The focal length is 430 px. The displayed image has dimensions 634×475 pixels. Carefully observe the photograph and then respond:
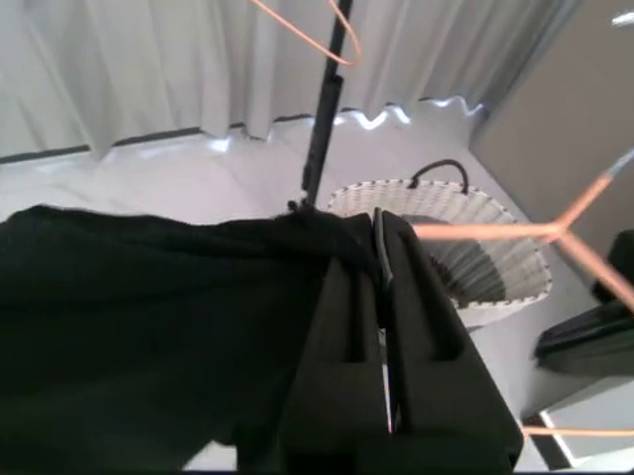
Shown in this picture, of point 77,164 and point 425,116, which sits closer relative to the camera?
point 77,164

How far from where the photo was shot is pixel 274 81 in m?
1.44

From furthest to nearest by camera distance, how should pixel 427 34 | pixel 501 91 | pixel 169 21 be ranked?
pixel 501 91, pixel 427 34, pixel 169 21

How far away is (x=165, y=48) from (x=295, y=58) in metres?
0.41

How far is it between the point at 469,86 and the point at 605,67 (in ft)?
2.00

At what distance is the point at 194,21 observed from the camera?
131.6 centimetres

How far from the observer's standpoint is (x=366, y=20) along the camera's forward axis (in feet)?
4.56

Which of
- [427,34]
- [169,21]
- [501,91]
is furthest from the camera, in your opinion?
[501,91]

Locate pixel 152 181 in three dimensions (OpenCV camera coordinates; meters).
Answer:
(-0.546, -0.187, 1.455)

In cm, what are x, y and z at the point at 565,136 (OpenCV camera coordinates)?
(89.1, -36.2, 149.6)

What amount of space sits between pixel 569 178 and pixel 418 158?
56.9 cm

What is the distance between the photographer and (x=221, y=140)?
5.241 ft

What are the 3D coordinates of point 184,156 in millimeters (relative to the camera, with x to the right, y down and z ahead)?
(-467, -287, 1540)

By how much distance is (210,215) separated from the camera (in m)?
1.42

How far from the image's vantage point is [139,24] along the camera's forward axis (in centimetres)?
126.2

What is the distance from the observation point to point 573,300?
1.49m

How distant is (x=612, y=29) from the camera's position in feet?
4.25

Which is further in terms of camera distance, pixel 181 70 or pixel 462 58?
pixel 462 58

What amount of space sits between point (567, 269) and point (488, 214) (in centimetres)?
74.9

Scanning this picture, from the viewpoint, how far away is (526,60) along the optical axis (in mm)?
1741

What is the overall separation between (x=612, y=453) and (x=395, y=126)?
53.97 inches

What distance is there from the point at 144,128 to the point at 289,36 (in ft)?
1.95
